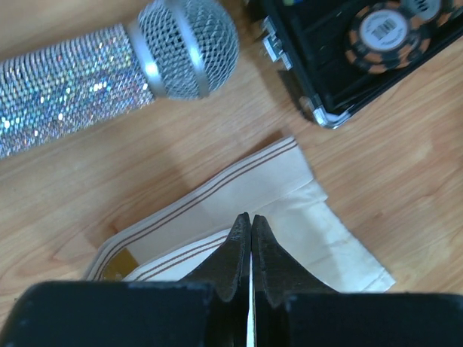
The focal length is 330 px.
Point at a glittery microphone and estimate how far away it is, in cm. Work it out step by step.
Position in the image: (28, 99)
Edges: (61, 43), (88, 125)
Size in pixels = √((88 - 61)² + (125 - 43)²) = 86 px
Actual size ≈ 3.7 cm
Distance = focal length × actual size / size in pixels = 330 × 3.7 / 86 = 14.2 cm
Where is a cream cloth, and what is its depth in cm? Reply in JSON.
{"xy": [268, 186], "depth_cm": 23.5}
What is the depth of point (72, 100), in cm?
14.3
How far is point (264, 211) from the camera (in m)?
0.243
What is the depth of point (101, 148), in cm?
19.1
